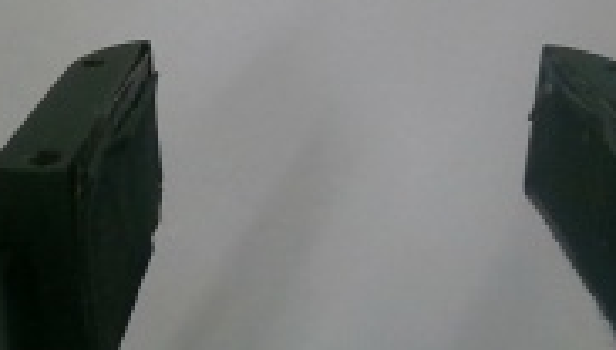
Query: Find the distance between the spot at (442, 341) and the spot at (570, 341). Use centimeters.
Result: approx. 3.1 cm
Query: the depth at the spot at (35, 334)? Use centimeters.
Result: approx. 7.9 cm
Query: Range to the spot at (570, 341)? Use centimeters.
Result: approx. 17.4 cm
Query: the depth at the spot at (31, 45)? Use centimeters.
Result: approx. 17.2 cm
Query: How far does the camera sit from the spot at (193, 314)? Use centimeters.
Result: approx. 16.3 cm
